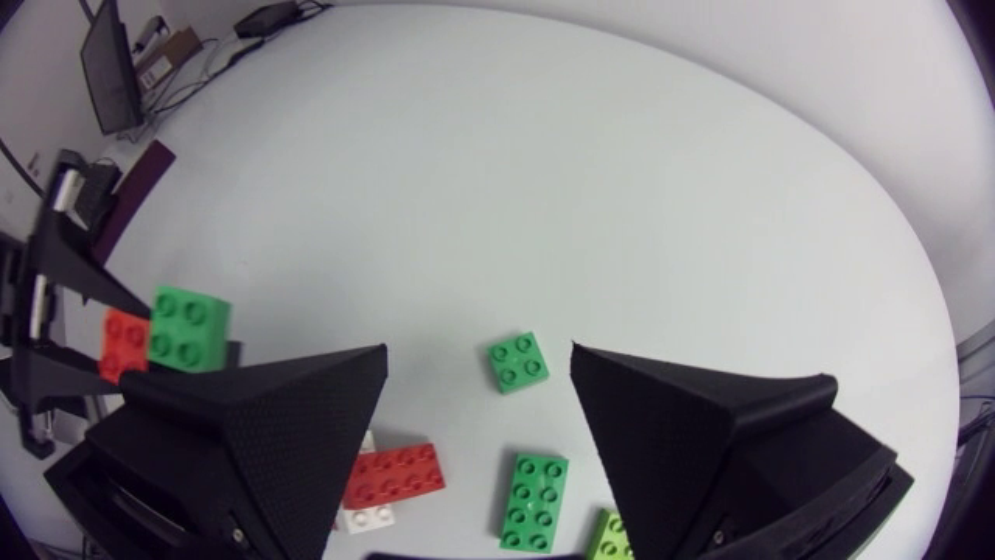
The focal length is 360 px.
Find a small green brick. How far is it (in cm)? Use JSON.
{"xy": [516, 360], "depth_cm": 21.6}
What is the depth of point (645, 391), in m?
0.070
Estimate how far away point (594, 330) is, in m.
0.238
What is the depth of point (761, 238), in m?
0.254
